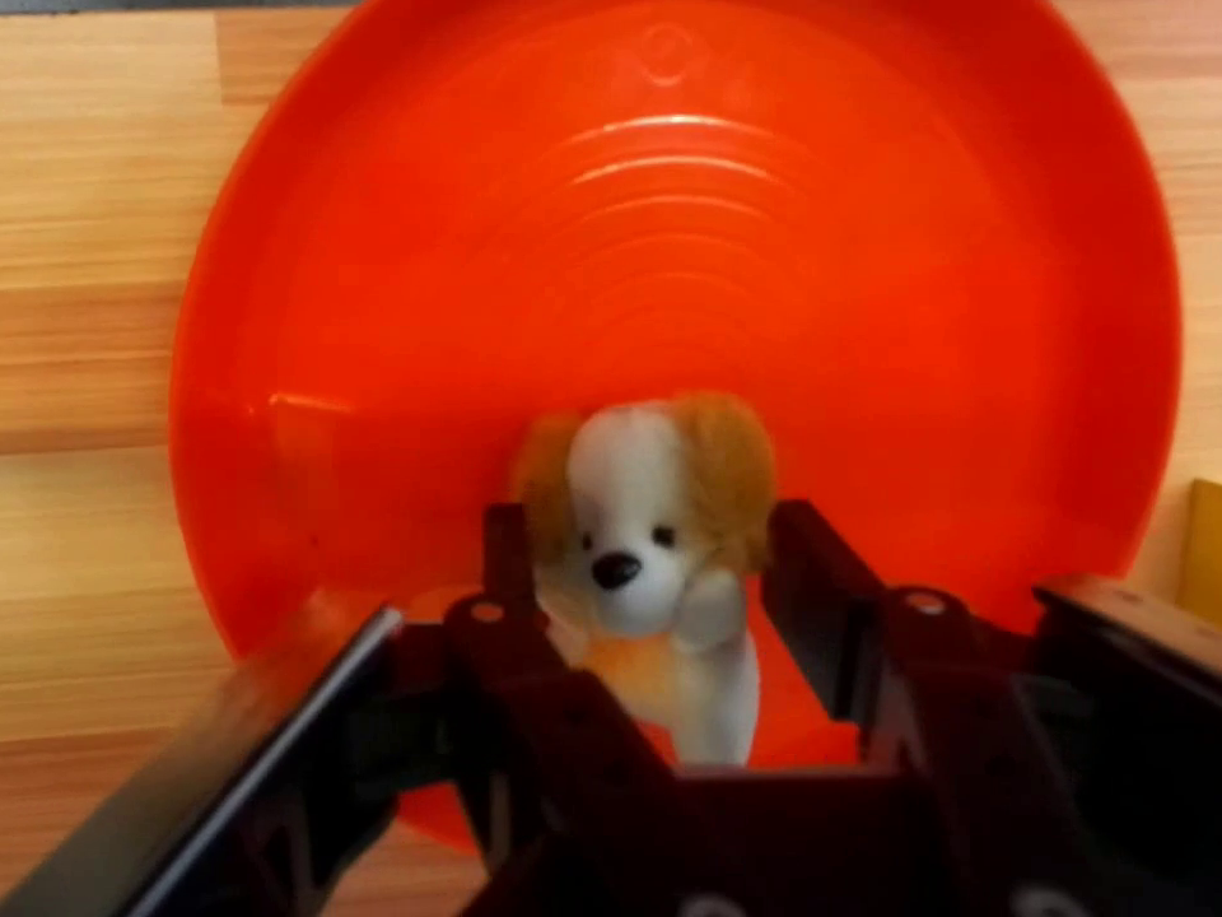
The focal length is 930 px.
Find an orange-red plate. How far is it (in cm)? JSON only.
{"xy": [680, 307], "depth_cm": 18.2}
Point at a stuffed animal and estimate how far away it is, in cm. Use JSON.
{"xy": [633, 508], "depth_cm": 16.5}
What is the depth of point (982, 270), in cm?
17.9
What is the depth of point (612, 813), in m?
0.08
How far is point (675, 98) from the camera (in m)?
0.17
